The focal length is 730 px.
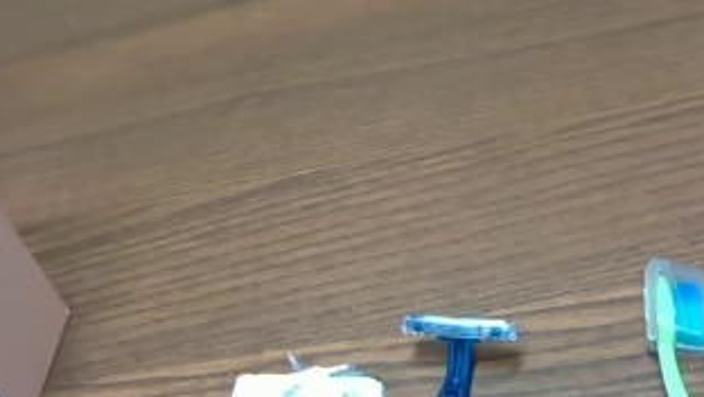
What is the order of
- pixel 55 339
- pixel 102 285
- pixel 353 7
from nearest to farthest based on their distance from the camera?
pixel 55 339 < pixel 102 285 < pixel 353 7

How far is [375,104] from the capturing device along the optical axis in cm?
45.1

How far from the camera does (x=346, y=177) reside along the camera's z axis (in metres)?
0.401

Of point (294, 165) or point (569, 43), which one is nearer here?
point (294, 165)

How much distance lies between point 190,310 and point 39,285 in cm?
7.0

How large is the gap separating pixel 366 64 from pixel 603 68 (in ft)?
0.498

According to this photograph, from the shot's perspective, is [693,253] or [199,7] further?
[199,7]

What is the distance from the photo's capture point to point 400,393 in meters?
0.288

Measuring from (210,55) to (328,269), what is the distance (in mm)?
268

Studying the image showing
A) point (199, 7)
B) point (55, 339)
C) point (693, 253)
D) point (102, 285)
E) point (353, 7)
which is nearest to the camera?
point (693, 253)

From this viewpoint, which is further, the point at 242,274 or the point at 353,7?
the point at 353,7

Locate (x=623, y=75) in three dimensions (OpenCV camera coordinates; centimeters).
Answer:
(15.5, -7.1, 41.7)

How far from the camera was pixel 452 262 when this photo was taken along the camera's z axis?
335 mm

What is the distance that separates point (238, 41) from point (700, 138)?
34.0cm

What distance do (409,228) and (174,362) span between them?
0.410 ft

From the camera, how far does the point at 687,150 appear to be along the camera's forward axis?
359 millimetres

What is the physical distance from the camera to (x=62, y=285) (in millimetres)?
383

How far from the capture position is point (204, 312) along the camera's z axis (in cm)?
34.5

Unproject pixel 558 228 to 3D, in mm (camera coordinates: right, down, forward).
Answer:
(94, 14, 336)

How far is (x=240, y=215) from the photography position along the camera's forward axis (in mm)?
397

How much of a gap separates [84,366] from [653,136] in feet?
0.978

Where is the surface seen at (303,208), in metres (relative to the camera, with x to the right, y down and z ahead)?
(-0.026, 0.005, 0.388)

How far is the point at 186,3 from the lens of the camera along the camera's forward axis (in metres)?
0.611
